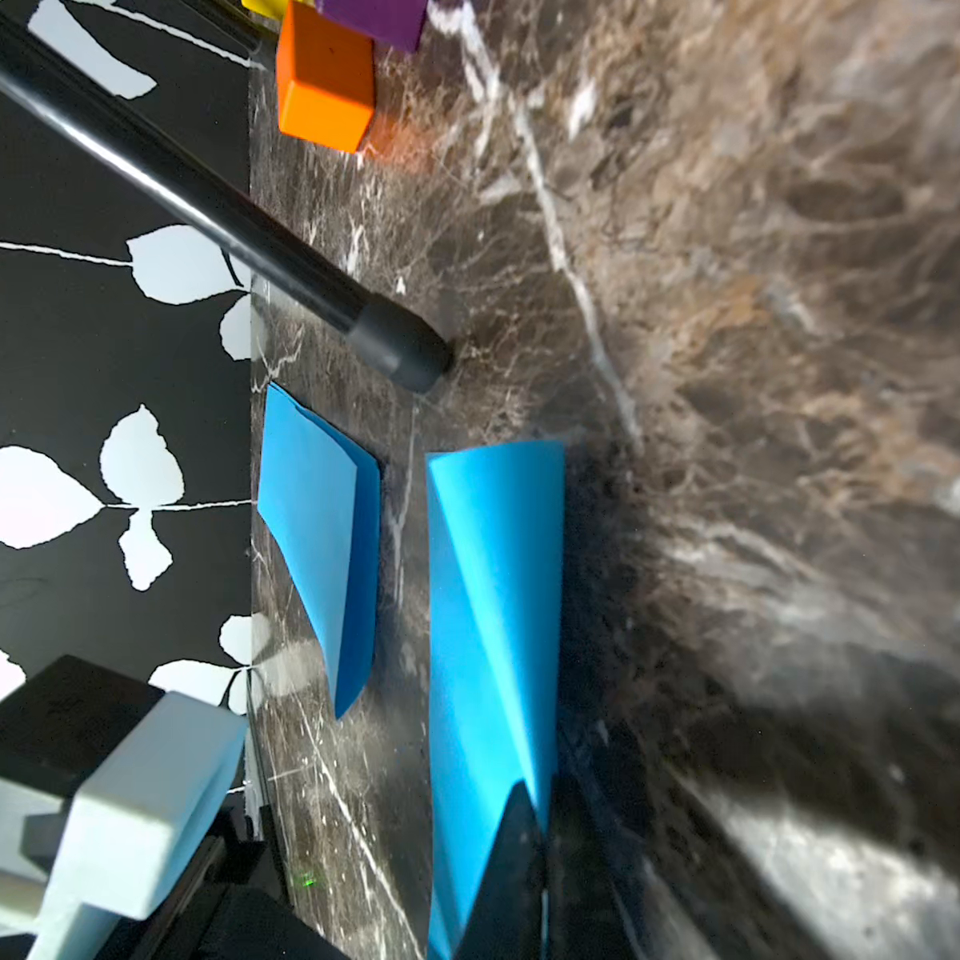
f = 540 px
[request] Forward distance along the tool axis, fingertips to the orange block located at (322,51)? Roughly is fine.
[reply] To be level with the orange block located at (322,51), the gripper must still advance 17 centimetres.
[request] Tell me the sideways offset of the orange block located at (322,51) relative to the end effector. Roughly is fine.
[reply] Measured left/right from the fingertips, the orange block located at (322,51) sits 8 centimetres left.
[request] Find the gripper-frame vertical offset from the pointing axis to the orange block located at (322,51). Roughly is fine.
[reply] According to the wrist camera, the orange block located at (322,51) sits relative to the claw's center line at 13 centimetres up.
